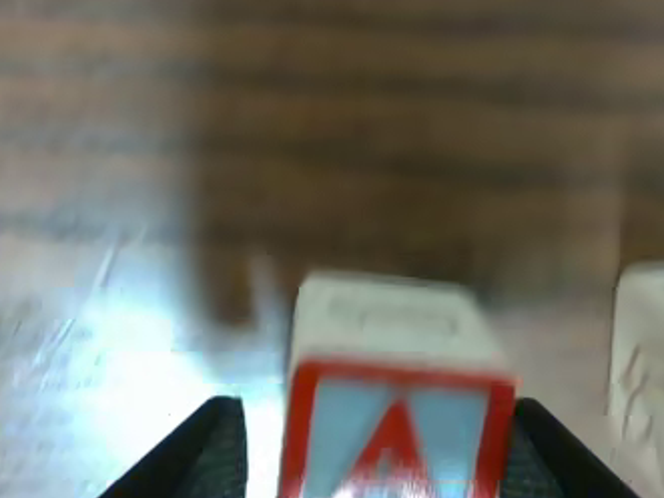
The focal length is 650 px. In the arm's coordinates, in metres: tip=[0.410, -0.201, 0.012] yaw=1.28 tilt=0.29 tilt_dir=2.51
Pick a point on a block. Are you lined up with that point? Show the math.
Block: at (396, 438)
Going straight down, the gripper lands at: (361, 430)
Error right in the image: about 0.004 m
Error up in the image: about 0.004 m
Image right, in the arm's axes = (cos(yaw), sin(yaw)) = (cos(1.28), sin(1.28)) = (0.287, 0.958)
Image up, in the arm's axes = (-sin(yaw), cos(yaw)) = (-0.958, 0.287)
Move = error right * image right + error up * image up = 0.004 * (0.287, 0.958) + 0.004 * (-0.958, 0.287) = (-0.003, 0.005) m
Target = tip + move = (0.410, -0.201) + (-0.003, 0.005) = (0.407, -0.196) m
Distance to move = sqrt((-0.003)^2 + 0.005^2) = 0.006 m
Lined up (within 0.02 m)? 0.006 < 0.02, so yes
